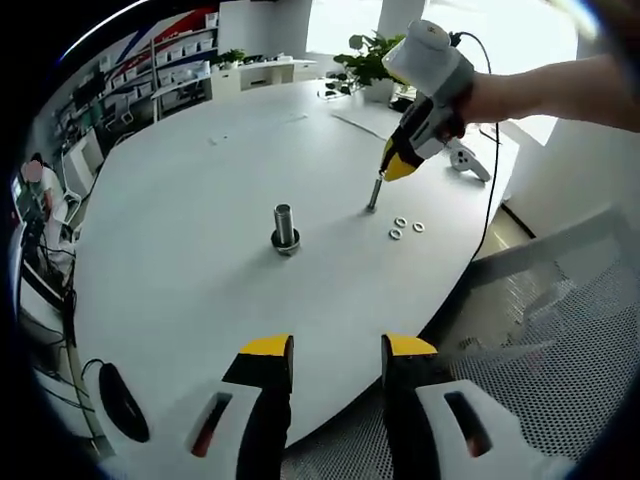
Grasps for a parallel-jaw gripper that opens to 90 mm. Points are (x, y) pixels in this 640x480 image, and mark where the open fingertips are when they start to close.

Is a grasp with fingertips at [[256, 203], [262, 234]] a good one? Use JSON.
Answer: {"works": false, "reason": "misses"}

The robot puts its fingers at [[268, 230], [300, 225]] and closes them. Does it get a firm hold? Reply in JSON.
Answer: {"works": true}

